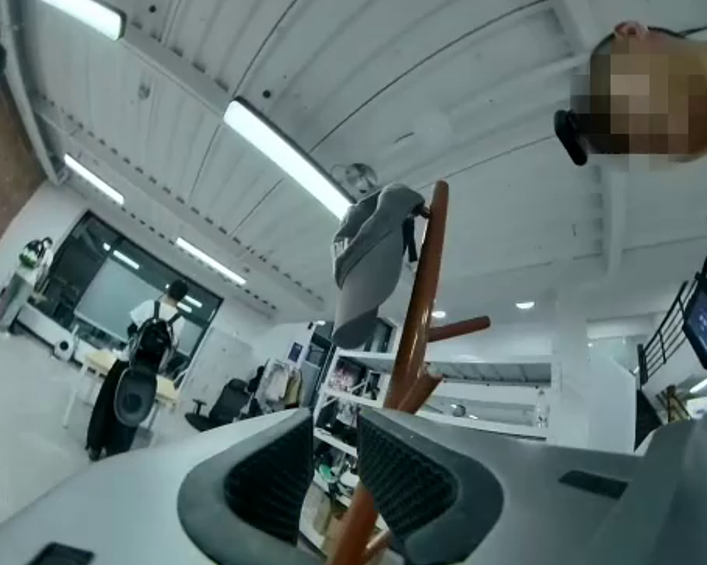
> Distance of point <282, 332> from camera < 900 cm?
Yes
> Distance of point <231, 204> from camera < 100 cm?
No
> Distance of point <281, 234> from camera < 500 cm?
Yes
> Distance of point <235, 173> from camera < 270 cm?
Yes
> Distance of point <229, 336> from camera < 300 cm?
No
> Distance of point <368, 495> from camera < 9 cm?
No
